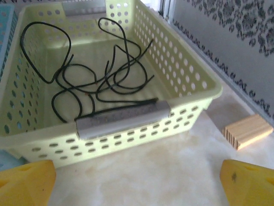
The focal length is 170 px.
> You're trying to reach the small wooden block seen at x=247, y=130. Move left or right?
My answer: right.
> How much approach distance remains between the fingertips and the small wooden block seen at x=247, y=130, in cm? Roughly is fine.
Still 11 cm.
